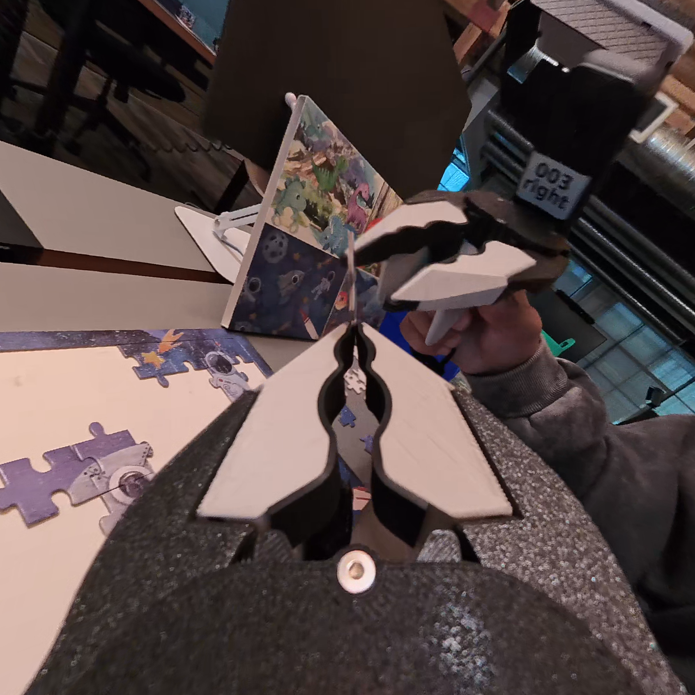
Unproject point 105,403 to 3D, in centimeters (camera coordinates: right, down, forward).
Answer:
(-14.5, 3.4, 20.5)

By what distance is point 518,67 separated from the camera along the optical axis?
289.5cm

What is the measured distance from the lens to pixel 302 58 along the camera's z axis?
307 mm

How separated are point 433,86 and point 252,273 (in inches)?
15.45

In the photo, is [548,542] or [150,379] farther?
[150,379]

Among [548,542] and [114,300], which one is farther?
[114,300]

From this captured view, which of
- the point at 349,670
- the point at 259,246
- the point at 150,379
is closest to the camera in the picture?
the point at 349,670

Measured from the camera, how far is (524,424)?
284 millimetres

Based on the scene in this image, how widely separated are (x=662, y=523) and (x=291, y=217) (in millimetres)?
454

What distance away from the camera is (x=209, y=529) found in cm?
6.1

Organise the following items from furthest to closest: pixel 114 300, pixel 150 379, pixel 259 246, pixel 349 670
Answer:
pixel 259 246 > pixel 114 300 > pixel 150 379 > pixel 349 670

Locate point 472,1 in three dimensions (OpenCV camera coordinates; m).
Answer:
(1.366, -3.778, 3.682)

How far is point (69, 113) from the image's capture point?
1964mm

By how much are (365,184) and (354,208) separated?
30 mm

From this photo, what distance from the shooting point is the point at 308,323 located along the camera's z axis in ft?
1.396

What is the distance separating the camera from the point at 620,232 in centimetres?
408.9

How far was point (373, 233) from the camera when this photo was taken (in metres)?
0.156

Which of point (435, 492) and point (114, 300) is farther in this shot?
point (114, 300)

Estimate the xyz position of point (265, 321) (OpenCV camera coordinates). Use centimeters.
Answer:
(-9.0, -2.8, 36.6)

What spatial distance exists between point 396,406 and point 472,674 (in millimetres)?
55

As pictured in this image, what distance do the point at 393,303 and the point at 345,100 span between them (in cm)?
33.5

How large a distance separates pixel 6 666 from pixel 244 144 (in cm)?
34.1

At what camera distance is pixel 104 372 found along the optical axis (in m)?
0.219
